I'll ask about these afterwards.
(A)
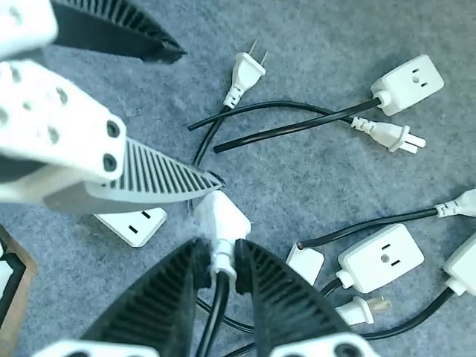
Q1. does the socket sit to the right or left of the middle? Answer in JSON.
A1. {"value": "left"}

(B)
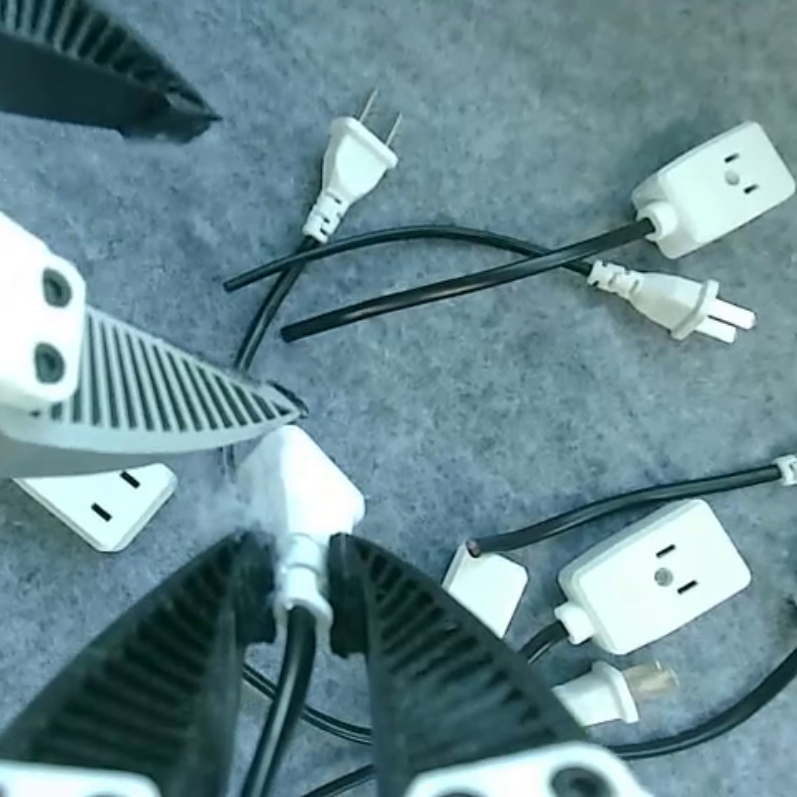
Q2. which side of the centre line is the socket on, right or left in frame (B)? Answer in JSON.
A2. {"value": "left"}

